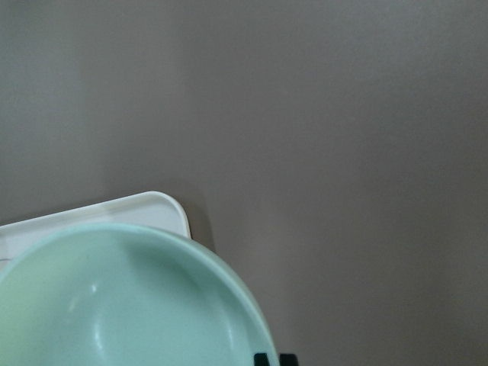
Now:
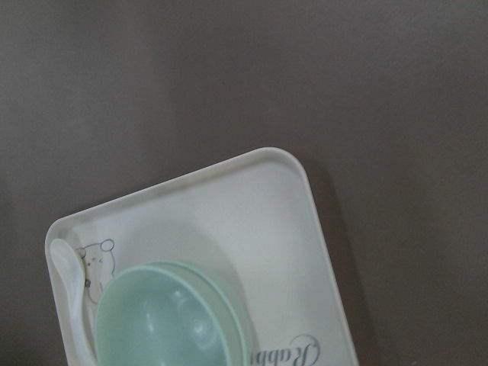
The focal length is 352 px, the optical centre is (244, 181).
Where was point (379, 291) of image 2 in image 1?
hidden
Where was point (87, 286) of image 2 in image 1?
hidden
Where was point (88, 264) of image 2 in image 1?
hidden
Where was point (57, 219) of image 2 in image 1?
out of view
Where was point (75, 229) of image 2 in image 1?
out of view
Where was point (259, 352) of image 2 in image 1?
out of view
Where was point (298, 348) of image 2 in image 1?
out of view
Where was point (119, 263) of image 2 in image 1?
hidden
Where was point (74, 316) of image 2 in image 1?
out of view
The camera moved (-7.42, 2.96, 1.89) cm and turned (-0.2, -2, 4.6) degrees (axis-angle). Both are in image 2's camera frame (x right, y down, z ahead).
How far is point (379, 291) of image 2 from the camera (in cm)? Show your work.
In image 1: hidden, so can't triangulate
Depth ≈ 26.9 cm
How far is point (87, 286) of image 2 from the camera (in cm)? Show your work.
In image 1: hidden, so can't triangulate
Depth ≈ 37.7 cm
